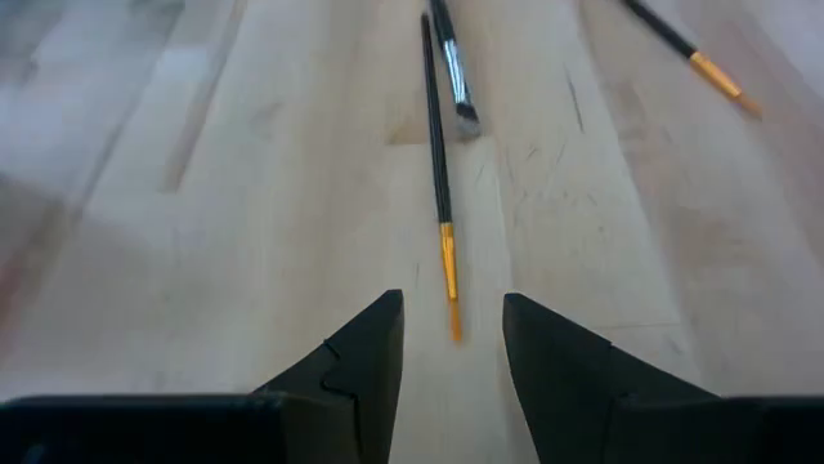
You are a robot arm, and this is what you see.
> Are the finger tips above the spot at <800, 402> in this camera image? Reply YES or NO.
YES.
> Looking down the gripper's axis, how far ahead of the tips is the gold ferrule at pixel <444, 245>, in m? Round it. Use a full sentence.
The gold ferrule at pixel <444, 245> lies ahead of the gripper tips, along the gripper axis, by 0.03 meters.
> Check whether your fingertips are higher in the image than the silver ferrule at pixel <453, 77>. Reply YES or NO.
NO.
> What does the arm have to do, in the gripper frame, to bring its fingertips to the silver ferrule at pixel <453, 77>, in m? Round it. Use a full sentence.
The TCP reaches the silver ferrule at pixel <453, 77> after a tool-frame translation of 0.01 meters to the right, 0.06 meters up and 0.09 meters forward.
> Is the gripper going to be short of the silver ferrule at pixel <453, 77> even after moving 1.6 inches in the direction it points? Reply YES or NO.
YES
